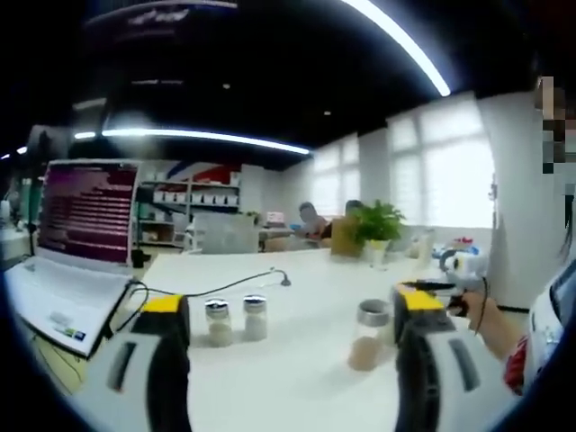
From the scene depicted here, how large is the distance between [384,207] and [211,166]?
5.079m

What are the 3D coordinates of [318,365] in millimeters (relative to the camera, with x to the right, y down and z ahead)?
(43, 257, 236)

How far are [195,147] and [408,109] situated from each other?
5.109 m

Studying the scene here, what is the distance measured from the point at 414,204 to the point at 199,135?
156.04 inches

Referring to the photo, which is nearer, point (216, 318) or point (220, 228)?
point (216, 318)

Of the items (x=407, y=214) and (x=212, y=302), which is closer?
(x=212, y=302)

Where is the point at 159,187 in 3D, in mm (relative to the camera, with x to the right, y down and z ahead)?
(-3680, -708, 4212)

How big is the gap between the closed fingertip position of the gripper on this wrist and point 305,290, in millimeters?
531

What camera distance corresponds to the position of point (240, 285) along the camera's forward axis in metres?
0.613

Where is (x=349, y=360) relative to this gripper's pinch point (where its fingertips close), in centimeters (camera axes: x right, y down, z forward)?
(9.8, 19.7, 10.7)

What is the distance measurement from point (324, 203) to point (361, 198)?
111.2 centimetres

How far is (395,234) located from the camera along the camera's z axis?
1009 mm

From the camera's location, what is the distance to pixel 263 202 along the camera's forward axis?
551.4 cm

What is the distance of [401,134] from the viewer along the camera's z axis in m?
2.376

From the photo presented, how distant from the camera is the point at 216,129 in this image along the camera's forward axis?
3.408 metres

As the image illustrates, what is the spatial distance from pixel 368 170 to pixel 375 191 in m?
0.406

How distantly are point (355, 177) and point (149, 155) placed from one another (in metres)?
5.245

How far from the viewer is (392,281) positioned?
25.69 inches

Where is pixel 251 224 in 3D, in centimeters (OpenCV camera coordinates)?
(-36.4, 10.1, 163.5)

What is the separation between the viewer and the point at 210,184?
189.19 inches

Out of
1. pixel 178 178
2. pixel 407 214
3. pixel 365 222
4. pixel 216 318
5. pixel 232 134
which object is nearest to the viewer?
pixel 216 318

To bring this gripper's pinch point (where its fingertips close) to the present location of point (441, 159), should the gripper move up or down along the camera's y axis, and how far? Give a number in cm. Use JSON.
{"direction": "up", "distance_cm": 76.2}

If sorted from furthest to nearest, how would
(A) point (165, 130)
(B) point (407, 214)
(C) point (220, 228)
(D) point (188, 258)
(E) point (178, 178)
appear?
(E) point (178, 178)
(A) point (165, 130)
(B) point (407, 214)
(C) point (220, 228)
(D) point (188, 258)

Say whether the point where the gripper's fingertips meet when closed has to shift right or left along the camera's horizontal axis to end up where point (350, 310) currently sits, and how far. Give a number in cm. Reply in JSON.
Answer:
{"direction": "right", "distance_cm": 16.0}

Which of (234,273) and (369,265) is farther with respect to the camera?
(369,265)

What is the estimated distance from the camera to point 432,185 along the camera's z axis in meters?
1.996

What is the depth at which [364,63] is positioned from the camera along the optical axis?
1.590m
